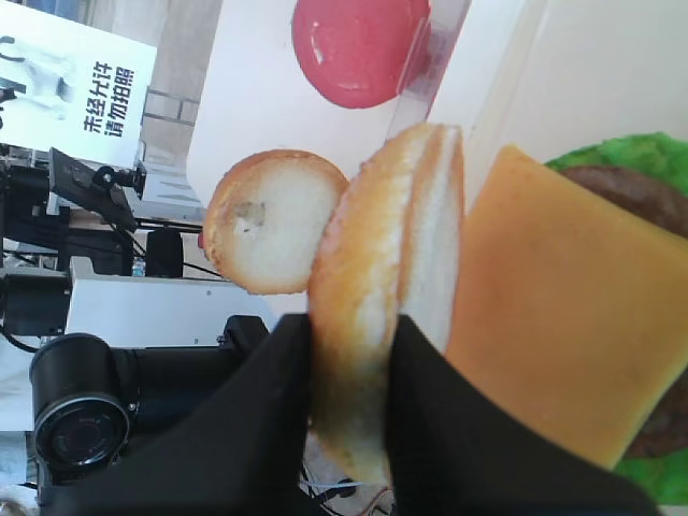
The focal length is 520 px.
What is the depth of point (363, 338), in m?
0.104
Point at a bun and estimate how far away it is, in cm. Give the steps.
Position in the image: (273, 203)
Edge pixels: (241, 286), (296, 150)
Size in pixels = sqrt((296 - 241)**2 + (286 - 150)**2) = 147 px
Real size ~ 8.9 cm
Distance from the camera = focal length * real size / size in pixels = 520 * 8.9 / 147 = 31.5 cm
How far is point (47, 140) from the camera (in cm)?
274.8
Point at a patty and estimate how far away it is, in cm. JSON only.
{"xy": [656, 201], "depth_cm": 14.9}
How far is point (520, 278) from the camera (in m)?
0.173
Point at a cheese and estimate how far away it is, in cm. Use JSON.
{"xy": [570, 328], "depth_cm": 15.9}
